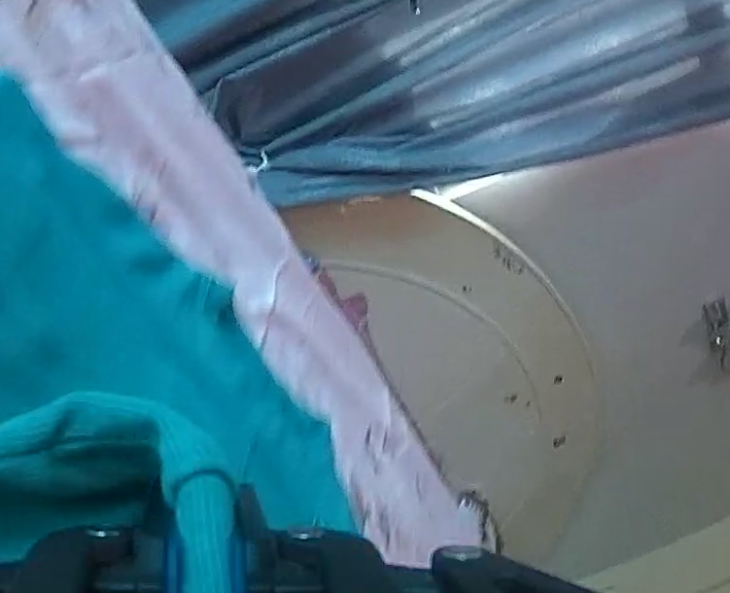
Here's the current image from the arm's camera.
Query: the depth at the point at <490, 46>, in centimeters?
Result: Looks like 167.1 centimeters.
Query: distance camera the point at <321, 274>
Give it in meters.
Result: Somewhere near 1.913 meters.
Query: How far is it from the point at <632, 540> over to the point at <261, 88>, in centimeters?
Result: Roughly 226.1 centimeters in a straight line.
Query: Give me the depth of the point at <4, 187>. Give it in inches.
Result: It's 11.2 inches away.
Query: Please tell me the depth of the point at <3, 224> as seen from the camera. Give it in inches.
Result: Roughly 10.7 inches.
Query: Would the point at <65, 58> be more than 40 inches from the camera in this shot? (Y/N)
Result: N
